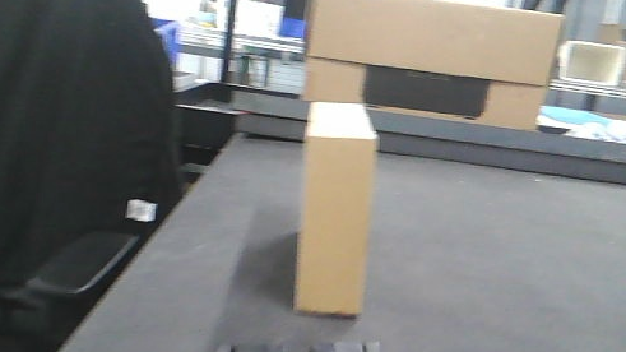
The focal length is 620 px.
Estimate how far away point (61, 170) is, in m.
0.968
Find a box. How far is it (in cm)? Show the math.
Pixel: (407, 54)
Edge pixels: (308, 41), (549, 73)
Size in pixels = √((549 − 308)² + (73 − 41)²) = 243 px
Physical size ≈ 44.9 cm
Depth = focal length × physical size ÷ size in pixels = 620 × 44.9 ÷ 243 = 114.6 cm
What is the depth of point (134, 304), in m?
0.503
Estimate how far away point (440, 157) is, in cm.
117.9
